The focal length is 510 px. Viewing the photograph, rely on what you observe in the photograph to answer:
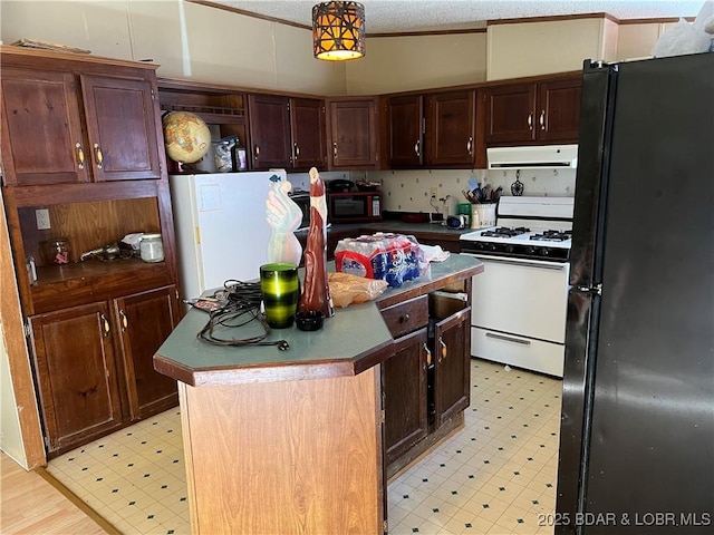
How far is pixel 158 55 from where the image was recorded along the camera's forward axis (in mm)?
3461

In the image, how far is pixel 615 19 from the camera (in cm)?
362

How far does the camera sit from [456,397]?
2682mm

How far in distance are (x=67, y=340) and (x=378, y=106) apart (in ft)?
10.0

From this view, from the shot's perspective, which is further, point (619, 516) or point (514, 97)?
point (514, 97)

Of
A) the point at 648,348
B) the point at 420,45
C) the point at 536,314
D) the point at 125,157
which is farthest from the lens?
the point at 420,45

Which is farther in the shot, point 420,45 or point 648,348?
point 420,45

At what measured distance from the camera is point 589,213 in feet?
4.33

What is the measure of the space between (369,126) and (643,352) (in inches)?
141

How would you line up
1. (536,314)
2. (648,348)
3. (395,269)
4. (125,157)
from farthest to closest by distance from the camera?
1. (536,314)
2. (125,157)
3. (395,269)
4. (648,348)

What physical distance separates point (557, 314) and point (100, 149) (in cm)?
296

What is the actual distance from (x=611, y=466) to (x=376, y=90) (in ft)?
13.3

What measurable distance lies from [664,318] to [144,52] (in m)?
3.43

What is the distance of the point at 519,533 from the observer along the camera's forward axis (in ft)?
6.77

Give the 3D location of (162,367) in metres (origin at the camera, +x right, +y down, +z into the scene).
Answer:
(-0.57, 0.29, 1.48)

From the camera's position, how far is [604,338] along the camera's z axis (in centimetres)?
133

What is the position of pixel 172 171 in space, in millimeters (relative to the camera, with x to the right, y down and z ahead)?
(-1190, -622, 3264)

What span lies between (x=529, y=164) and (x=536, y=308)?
107cm

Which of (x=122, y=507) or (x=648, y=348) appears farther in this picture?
(x=122, y=507)

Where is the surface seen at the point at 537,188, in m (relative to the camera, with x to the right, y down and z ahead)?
(1.46, -0.64, 4.10)

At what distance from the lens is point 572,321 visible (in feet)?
4.53

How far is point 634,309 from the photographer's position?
1.27 metres

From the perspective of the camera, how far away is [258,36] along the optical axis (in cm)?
407
